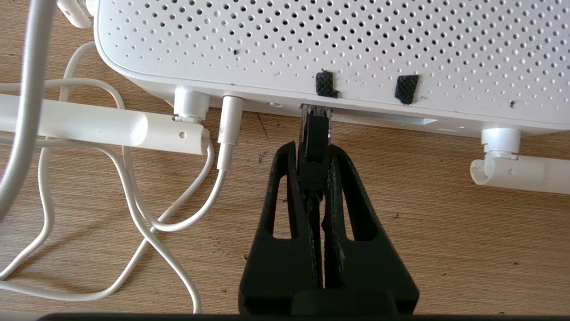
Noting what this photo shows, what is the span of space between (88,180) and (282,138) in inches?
4.26

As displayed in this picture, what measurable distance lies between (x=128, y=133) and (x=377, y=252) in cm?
11.4

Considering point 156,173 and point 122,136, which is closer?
point 122,136

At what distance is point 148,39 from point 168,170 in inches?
2.70

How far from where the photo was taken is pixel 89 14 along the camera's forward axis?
136 mm

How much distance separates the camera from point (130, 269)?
155mm

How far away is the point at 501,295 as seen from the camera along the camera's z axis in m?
0.169

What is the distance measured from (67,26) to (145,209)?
110 mm

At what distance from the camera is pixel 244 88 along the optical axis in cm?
12.2

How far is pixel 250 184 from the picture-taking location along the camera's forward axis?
162mm

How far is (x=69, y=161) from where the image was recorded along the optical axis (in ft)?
0.516

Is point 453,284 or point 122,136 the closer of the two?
point 122,136

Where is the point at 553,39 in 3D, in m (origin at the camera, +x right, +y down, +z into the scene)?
(0.118, -0.057, 0.129)

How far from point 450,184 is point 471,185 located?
0.013 metres

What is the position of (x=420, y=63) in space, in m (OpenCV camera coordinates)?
(0.057, -0.044, 0.125)

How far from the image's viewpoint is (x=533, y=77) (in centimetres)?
12.9

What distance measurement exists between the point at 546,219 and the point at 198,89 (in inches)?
8.14

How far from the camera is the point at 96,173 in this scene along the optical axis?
0.517 feet

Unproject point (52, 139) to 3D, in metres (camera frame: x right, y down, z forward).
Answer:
(-0.108, -0.013, 0.133)

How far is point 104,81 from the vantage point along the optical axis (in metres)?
0.157

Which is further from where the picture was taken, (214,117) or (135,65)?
(214,117)
